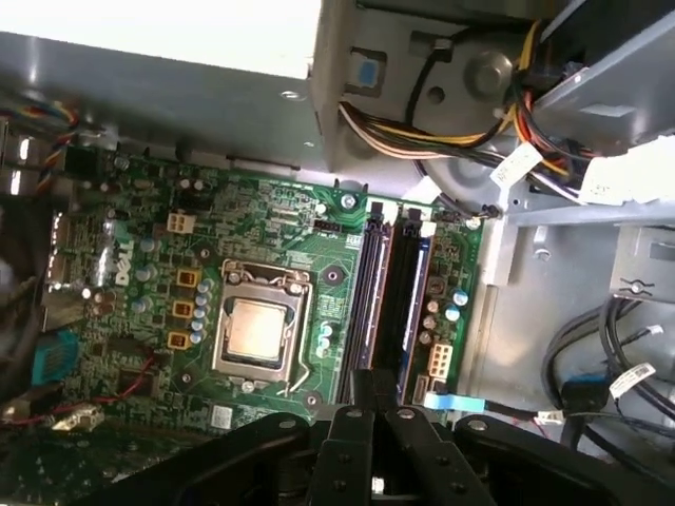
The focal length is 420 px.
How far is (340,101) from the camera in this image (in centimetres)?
22.1

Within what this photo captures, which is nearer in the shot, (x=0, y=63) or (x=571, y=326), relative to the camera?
(x=0, y=63)

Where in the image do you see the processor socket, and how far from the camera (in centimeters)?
[258, 332], 23.7 centimeters

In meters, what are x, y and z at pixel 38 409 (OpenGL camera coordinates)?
(-0.170, -0.086, -0.233)

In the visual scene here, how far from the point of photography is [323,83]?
0.12 meters

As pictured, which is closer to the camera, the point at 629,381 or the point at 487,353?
the point at 629,381

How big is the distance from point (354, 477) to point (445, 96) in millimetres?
221

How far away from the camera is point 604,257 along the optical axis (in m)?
0.26

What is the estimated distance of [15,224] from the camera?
17.2 centimetres

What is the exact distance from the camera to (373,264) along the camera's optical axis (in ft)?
0.77

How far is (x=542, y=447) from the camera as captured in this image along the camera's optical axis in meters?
0.10

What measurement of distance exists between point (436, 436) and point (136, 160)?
0.22m

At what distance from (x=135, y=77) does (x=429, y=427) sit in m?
0.13

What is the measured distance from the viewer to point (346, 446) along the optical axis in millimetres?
96

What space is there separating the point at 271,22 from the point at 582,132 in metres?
0.18

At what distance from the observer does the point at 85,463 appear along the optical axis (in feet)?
0.67

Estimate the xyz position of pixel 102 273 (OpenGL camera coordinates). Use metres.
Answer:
(-0.139, -0.009, -0.244)

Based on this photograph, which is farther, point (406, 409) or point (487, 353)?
point (487, 353)
